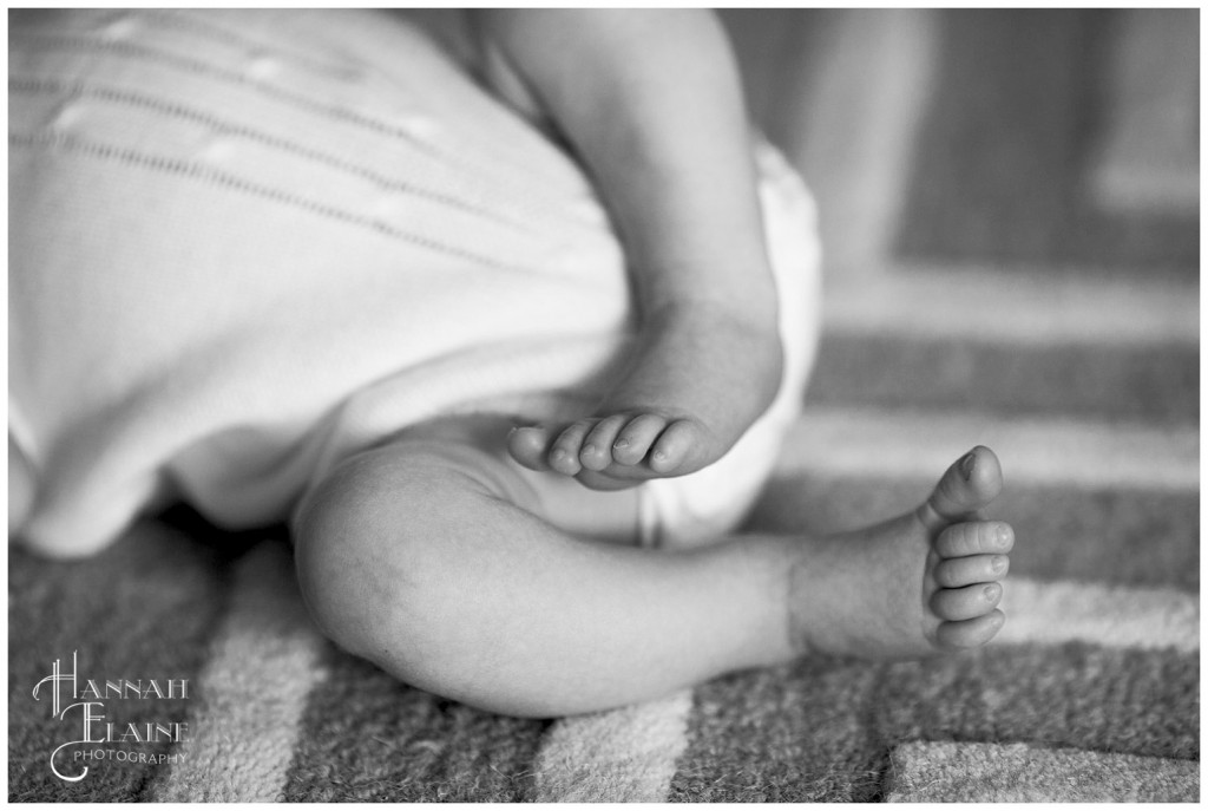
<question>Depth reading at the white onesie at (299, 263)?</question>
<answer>Approx. 0.435 metres.</answer>
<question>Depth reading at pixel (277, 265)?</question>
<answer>Approx. 0.434 metres.</answer>
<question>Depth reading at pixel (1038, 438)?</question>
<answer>Approx. 0.495 metres.</answer>
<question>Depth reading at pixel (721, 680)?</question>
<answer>Approx. 0.417 metres.</answer>
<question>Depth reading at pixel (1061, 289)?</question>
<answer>Approx. 0.562 metres.</answer>
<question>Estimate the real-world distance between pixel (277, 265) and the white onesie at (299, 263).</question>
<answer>Approx. 0.005 metres.</answer>
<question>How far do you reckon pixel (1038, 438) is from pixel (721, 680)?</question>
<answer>Approx. 0.130 metres.</answer>
